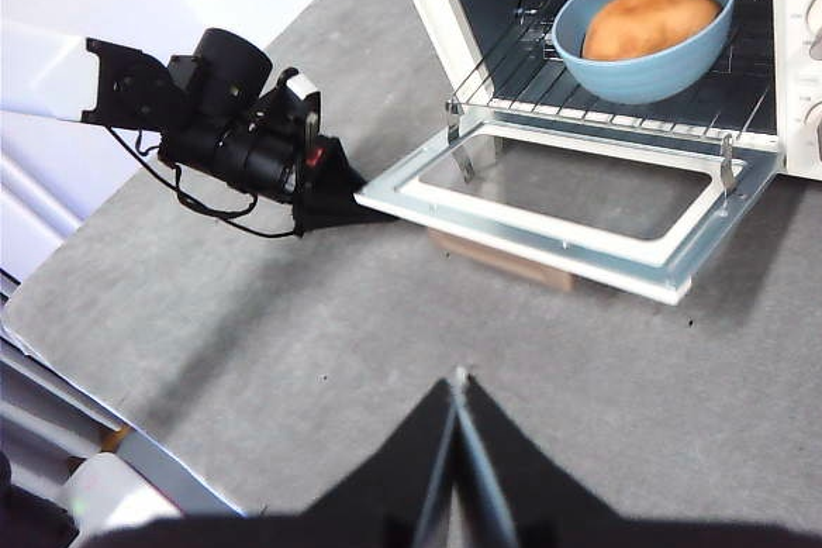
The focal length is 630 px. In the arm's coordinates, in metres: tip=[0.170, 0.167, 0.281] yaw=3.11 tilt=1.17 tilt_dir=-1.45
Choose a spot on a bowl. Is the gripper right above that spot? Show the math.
Bowl: pixel (641, 75)
Where the gripper would land: below the picture
Error right in the picture ≈ 0.077 m
Error up in the picture ≈ 0.289 m
Picture right, in the arm's axes = (cos(yaw), sin(yaw)) = (cos(3.11), sin(3.11)) = (-1.000, 0.032)
Picture up, in the arm's axes = (-sin(yaw), cos(yaw)) = (-0.032, -1.000)
Move = error right × picture right + error up × picture up = 0.077 × (-1.000, 0.032) + 0.289 × (-0.032, -1.000) = (-0.086, -0.287) m
Goal = tip + move = (0.170, 0.167) + (-0.086, -0.287) = (0.084, -0.120) m
Length of the move = √((-0.086)² + (-0.287)²) = 0.300 m
Lined up (within 0.02 m)? 0.300 ≥ 0.02, so no
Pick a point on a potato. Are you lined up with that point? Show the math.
Potato: pixel (649, 21)
Where the gripper would land: below the picture
Error right in the picture ≈ 0.091 m
Error up in the picture ≈ 0.323 m
Picture right, in the arm's axes = (cos(yaw), sin(yaw)) = (cos(3.11), sin(3.11)) = (-1.000, 0.032)
Picture up, in the arm's axes = (-sin(yaw), cos(yaw)) = (-0.032, -1.000)
Move = error right × picture right + error up × picture up = 0.091 × (-1.000, 0.032) + 0.323 × (-0.032, -1.000) = (-0.101, -0.320) m
Goal = tip + move = (0.170, 0.167) + (-0.101, -0.320) = (0.069, -0.153) m
Length of the move = √((-0.101)² + (-0.320)²) = 0.336 m
Lined up (within 0.02 m)? 0.336 ≥ 0.02, so no
